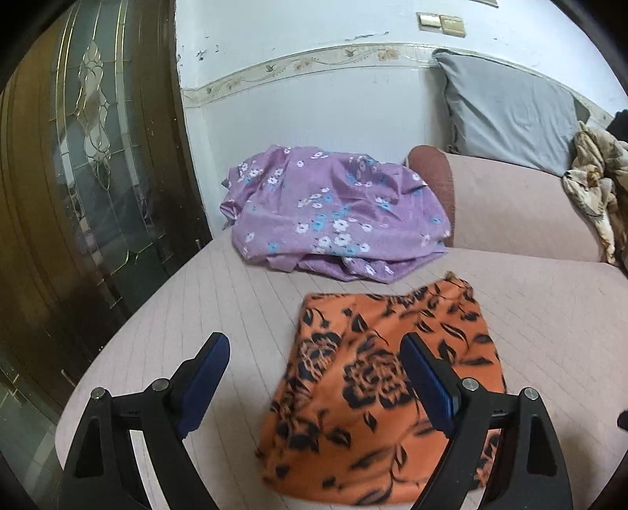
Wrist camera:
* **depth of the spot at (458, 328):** 22.1 centimetres
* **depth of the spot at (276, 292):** 38.6 centimetres
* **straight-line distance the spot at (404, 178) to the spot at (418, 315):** 33.2 centimetres
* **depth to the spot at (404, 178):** 46.2 centimetres
